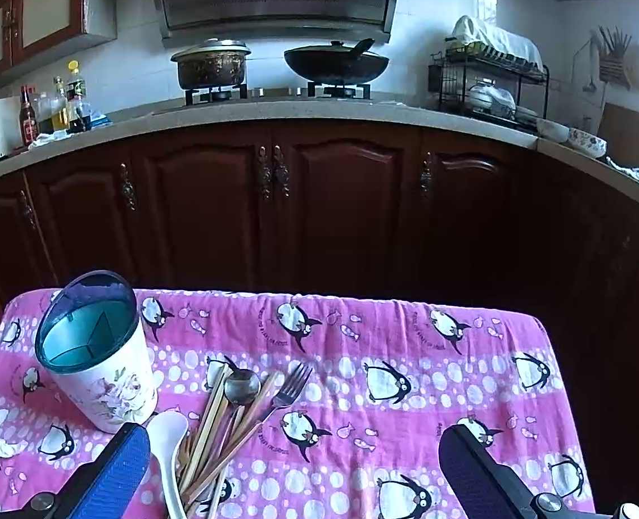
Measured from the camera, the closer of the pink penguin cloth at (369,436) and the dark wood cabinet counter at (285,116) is the pink penguin cloth.
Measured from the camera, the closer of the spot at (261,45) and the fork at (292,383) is the fork at (292,383).
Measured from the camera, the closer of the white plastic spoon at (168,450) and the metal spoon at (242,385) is the white plastic spoon.
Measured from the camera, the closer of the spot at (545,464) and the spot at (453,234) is the spot at (545,464).
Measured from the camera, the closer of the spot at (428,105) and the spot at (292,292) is the spot at (292,292).
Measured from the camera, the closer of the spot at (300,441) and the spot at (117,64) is the spot at (300,441).
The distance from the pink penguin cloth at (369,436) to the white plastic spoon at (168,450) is 0.209 m.
